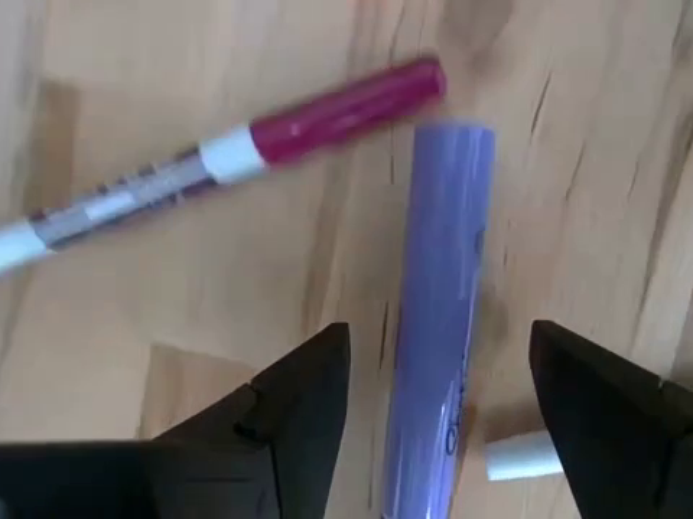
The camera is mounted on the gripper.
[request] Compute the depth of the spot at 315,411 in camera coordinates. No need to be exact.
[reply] Depth: 8 cm.
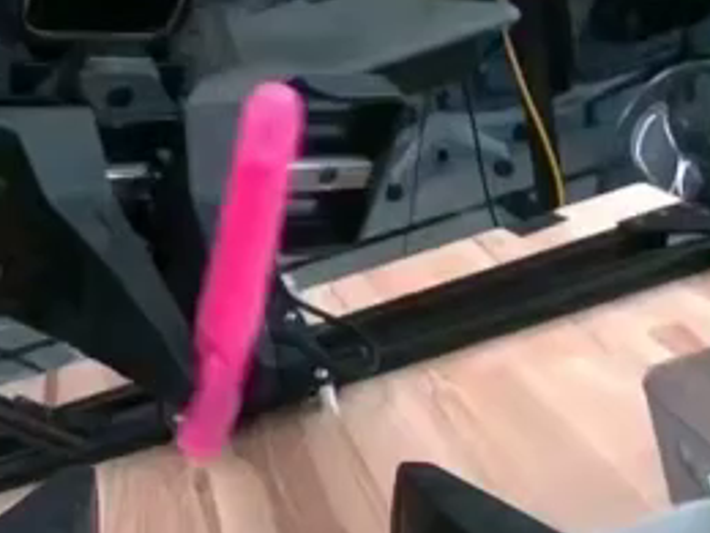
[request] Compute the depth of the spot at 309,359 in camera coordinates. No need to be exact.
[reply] Depth: 66 cm.
